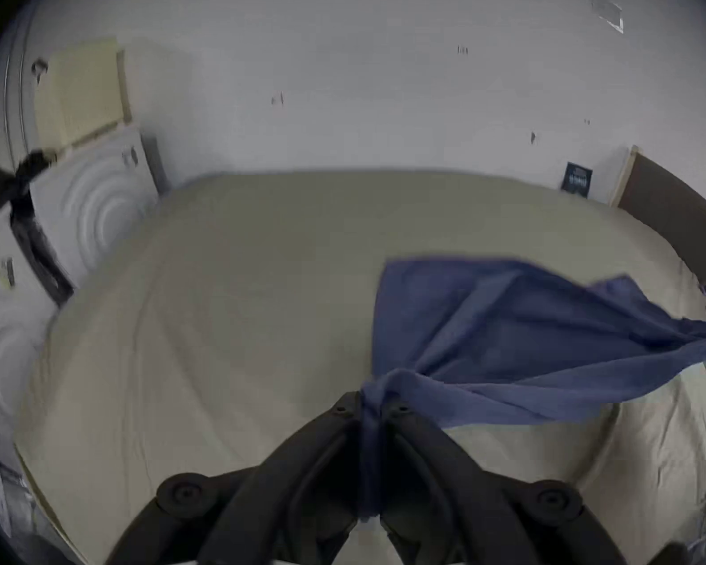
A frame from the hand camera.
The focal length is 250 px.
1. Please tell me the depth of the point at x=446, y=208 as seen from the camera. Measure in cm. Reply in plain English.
It's roughly 55.4 centimeters from the lens.
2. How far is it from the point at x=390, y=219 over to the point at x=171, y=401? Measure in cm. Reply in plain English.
It's about 49.3 centimeters.
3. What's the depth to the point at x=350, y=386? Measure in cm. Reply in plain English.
I'd estimate 24.8 centimeters.
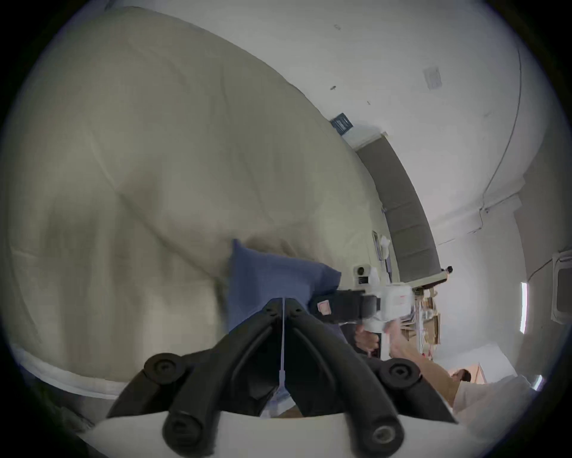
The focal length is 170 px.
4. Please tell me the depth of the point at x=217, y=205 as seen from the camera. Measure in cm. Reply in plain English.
It's roughly 18.4 centimeters from the lens.
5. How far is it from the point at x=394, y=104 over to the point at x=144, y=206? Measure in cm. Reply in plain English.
It's about 156.1 centimeters.
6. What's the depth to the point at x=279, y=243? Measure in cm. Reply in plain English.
I'd estimate 24.2 centimeters.
